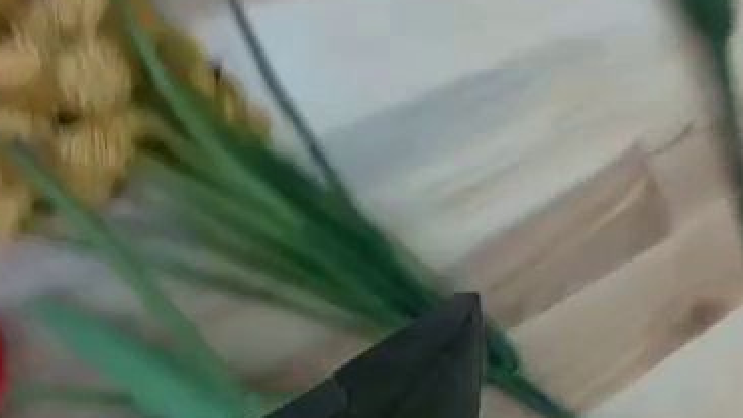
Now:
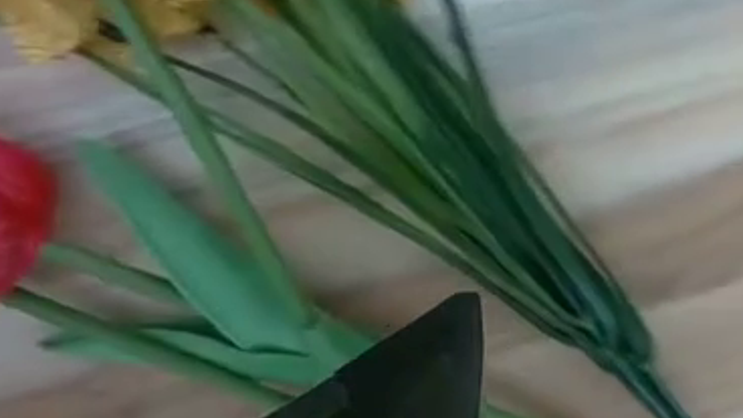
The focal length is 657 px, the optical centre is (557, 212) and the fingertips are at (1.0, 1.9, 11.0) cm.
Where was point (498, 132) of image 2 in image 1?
[364, 222]
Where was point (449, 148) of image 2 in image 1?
[328, 240]
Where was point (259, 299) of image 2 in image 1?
[202, 391]
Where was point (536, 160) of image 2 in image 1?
[400, 236]
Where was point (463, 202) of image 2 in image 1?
[349, 280]
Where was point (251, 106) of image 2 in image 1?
[164, 241]
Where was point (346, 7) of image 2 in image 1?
[228, 153]
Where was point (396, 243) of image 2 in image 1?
[302, 324]
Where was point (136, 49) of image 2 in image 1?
[65, 216]
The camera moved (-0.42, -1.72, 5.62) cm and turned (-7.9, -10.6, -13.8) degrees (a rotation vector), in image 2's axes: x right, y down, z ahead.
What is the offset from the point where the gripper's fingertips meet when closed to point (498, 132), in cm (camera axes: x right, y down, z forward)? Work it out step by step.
Same point in image 1: (364, 222)
Lens distortion: small
Without the rotation = (364, 222) rotated by (7.9, 10.6, 13.8) degrees = (502, 102)
Shift in y = 102 − 132 = -30 px
Pixels from centre = 102 − 212 = -110 px
Depth = (focal length × move down − pixels from centre × move ahead) / shift = (657 × (-1.72) − (-110) × 5.62) / (-30) = (-1130.04 − (-618.2)) / (-30) = -511.84 / (-30) = 17.1 cm
Right of the camera = (x − centre x) × depth / focal length = (498 − 557) × 17.1 / 657 = -1.5 cm
Down from the camera = (y − centre y) × depth / focal length = (132 − 212) × 17.1 / 657 = -2.1 cm
Offset = (right, down, depth) − fingertips = (-1.5, -2.1, 17.1) − (1.0, 1.9, 11.0) = (-2.5, -4.0, 6.1) cm
If I closed now, would that point be between the fingertips? no
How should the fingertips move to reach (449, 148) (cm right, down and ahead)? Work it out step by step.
Same point in image 1: (328, 240)
Lens distortion: small
Without the rotation = (328, 240) rotated by (7.9, 10.6, 13.8) degrees = (466, 111)
Shift in y = 111 − 148 = -37 px
Pixels from centre = 111 − 212 = -101 px
Depth = (focal length × move down − pixels from centre × move ahead) / shift = (657 × (-1.72) − (-101) × 5.62) / (-37) = (-1130.04 − (-567.62)) / (-37) = -562.42 / (-37) = 15.2 cm
Right of the camera = (x − centre x) × depth / focal length = (449 − 557) × 15.2 / 657 = -2.5 cm
Down from the camera = (y − centre y) × depth / focal length = (148 − 212) × 15.2 / 657 = -1.5 cm
Offset = (right, down, depth) − fingertips = (-2.5, -1.5, 15.2) − (1.0, 1.9, 11.0) = (-3.5, -3.4, 4.2) cm
If I closed now, would that point be between the fingertips? no
